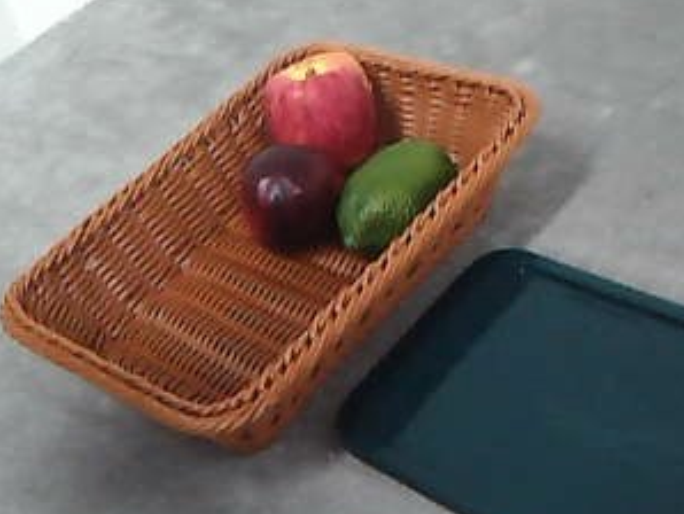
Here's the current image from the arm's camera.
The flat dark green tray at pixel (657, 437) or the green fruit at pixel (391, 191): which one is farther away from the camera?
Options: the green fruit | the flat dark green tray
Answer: the green fruit
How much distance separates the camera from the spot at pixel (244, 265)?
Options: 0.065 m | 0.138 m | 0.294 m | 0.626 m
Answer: 0.626 m
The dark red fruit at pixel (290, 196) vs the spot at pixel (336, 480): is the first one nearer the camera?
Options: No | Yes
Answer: No
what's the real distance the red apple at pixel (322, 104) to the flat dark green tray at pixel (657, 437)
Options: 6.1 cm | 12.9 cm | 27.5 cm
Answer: 27.5 cm
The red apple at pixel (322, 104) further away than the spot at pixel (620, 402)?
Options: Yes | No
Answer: Yes
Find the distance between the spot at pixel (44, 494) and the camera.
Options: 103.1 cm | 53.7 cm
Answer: 53.7 cm
